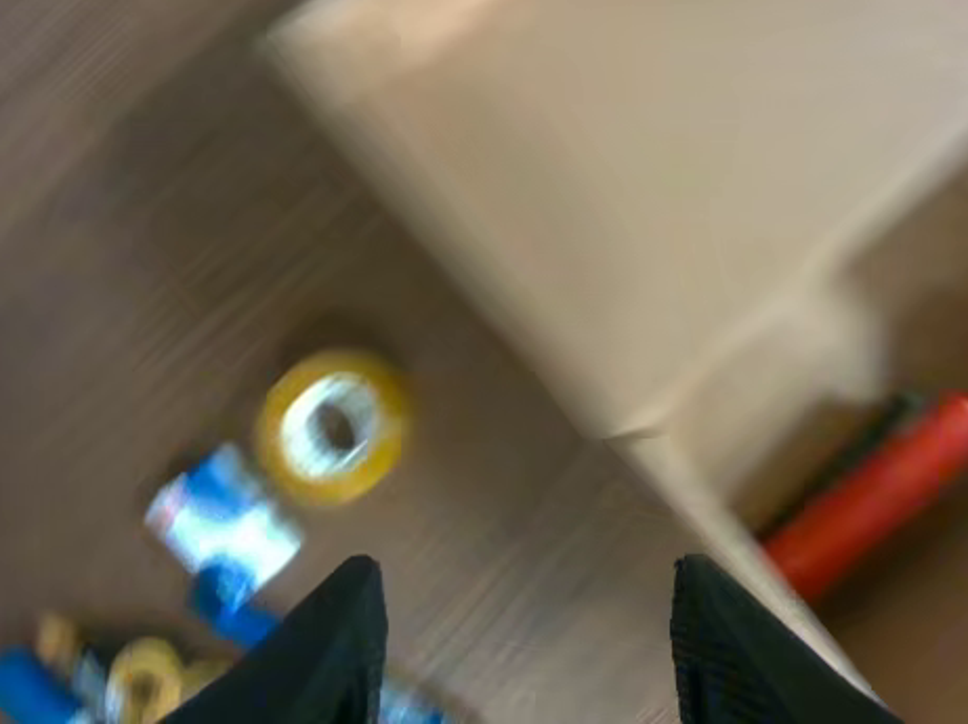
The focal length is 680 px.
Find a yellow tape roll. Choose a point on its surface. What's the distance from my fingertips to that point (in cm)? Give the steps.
Where the fingertips would meet: at (529, 589), depth ≈ 9.5 cm
Yellow tape roll: at (332, 427), depth ≈ 27.1 cm
Forward = object depth − fingertip depth = 27.1 − 9.5 = 17.6 cm
Right of the fingertips ≈ -8.0 cm
Down from the fingertips ≈ -0.2 cm
Total distance = √(forward² + right² + down²) = √(17.6² + (-8.0)² + (-0.2)²) = 19.3 cm
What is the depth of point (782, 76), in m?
0.203
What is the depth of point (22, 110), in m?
0.277
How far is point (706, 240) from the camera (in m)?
0.197
